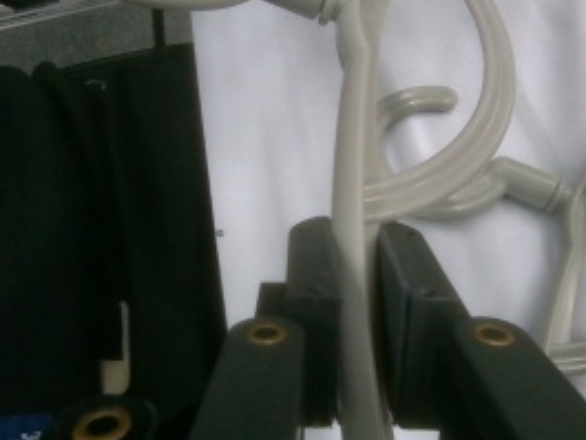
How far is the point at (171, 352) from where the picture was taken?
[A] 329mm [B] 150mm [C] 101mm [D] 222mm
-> D
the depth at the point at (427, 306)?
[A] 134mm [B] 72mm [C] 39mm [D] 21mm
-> B
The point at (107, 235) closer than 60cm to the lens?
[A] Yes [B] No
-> A
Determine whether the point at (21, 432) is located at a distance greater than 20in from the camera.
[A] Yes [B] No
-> B
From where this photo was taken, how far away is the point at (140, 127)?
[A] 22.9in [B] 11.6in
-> B
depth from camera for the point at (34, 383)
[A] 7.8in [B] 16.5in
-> A
